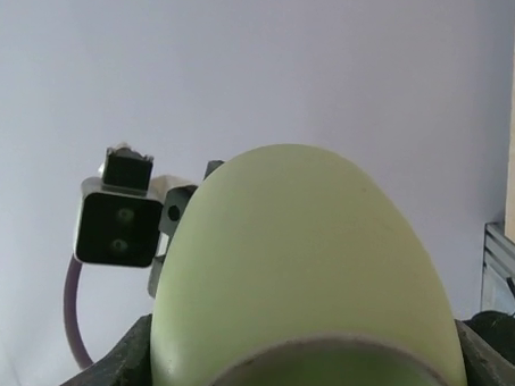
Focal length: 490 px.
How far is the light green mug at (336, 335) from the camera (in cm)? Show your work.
Actual size ≈ 6.5 cm
Opposite edges: (151, 335), (456, 335)
Size in the image = 456 - 151 = 305 px
Distance = focal length * actual size / size in the image = 490 * 6.5 / 305 = 10.4 cm
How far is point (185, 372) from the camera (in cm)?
9.1
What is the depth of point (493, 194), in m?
0.81
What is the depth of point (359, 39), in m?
0.69
